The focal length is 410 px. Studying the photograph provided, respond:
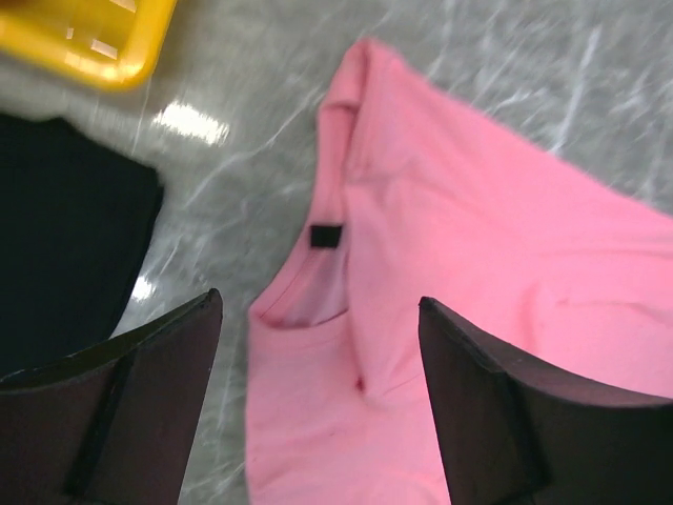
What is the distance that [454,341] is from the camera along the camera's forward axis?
0.340 feet

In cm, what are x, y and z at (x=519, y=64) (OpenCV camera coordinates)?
(13.4, -13.8, 29.5)

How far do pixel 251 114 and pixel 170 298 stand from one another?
12.3 cm

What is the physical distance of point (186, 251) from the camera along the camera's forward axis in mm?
250

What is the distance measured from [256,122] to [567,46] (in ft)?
0.789

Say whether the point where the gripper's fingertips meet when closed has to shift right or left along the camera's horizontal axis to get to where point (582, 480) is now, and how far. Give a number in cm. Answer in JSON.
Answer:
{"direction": "right", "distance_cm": 4.0}

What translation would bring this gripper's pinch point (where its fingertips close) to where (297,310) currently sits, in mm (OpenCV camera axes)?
(-19, 20, 126)

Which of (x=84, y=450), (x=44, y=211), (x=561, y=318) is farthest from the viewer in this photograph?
(x=561, y=318)

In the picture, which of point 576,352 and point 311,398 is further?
point 576,352

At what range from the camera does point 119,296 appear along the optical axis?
225 millimetres

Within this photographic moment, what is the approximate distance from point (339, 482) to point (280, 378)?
0.364 ft

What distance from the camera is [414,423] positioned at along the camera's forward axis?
332 mm

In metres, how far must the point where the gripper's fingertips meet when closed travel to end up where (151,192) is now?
0.120

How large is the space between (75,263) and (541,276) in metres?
0.324

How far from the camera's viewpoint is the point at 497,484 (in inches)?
3.04

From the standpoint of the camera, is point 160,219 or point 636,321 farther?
point 636,321

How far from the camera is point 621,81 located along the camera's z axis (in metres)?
0.327

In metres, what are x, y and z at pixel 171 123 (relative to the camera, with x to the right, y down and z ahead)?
(-0.093, -0.075, 0.233)

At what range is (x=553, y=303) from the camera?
1.118 ft

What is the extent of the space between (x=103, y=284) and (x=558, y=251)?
32.8cm

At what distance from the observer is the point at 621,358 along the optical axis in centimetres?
39.5

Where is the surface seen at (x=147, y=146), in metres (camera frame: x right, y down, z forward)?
(-0.106, -0.061, 0.232)

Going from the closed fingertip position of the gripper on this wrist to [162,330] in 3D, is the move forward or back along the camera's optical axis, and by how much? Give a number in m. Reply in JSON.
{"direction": "back", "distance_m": 0.045}

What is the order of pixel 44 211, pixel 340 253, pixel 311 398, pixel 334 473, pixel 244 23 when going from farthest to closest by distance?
pixel 334 473
pixel 311 398
pixel 340 253
pixel 244 23
pixel 44 211

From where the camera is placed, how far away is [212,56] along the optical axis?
0.762ft

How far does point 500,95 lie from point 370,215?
130 mm

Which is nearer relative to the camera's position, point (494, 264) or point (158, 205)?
point (158, 205)
